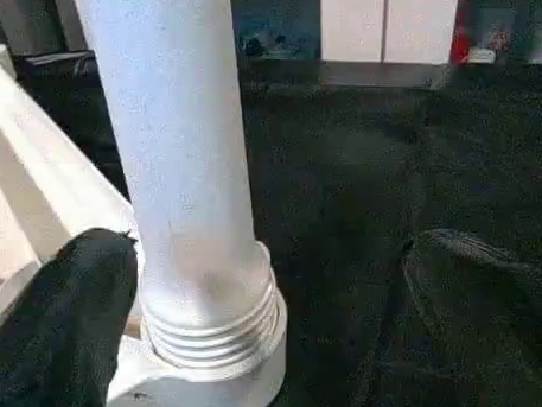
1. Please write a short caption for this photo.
White tube in a ringed base
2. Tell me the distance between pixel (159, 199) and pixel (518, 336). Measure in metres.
About 0.102 m
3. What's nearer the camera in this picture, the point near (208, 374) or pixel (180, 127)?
Pixel (180, 127)
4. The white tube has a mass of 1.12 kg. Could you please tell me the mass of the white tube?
1.12 kg
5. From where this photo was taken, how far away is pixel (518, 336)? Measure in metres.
About 0.071 m
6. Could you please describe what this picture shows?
A close-up view shows a white cylindrical tube standing in a ringed white base, with dark rounded gripper fingers at the lower left and right and a dark surface behind.
